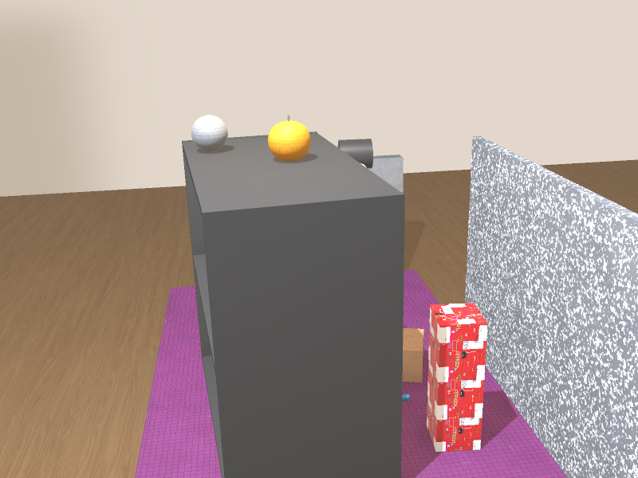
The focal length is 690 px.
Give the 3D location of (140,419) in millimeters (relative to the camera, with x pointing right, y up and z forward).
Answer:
(-623, -631, 2393)

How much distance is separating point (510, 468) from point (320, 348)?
0.35 metres

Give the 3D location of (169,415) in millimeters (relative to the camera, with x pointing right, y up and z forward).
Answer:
(-243, -287, 1111)

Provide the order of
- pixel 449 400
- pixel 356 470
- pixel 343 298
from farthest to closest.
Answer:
pixel 449 400, pixel 356 470, pixel 343 298

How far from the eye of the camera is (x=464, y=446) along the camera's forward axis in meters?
1.00

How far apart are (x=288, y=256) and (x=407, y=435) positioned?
41.9 cm

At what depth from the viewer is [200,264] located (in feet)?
3.81

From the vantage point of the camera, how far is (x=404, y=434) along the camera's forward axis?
104.5 centimetres

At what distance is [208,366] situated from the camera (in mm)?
1235

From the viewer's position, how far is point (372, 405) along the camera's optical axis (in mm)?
870

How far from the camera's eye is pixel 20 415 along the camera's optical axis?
2.44 metres

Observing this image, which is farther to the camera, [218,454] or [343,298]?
[218,454]

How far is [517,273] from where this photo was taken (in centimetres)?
140.4

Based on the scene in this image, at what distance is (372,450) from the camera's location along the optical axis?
0.89 metres

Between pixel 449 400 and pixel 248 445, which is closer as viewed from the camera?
pixel 248 445

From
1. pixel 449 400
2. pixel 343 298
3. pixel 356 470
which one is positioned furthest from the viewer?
pixel 449 400

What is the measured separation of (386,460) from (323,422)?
11.1 cm

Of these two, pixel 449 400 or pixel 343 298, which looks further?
pixel 449 400

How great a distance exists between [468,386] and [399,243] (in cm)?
28.4

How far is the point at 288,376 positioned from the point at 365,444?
0.15m

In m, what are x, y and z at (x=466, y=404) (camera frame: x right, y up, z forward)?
(0.210, -0.236, 0.978)

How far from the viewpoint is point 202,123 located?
1027 millimetres

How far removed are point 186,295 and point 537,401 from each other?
2.596 feet
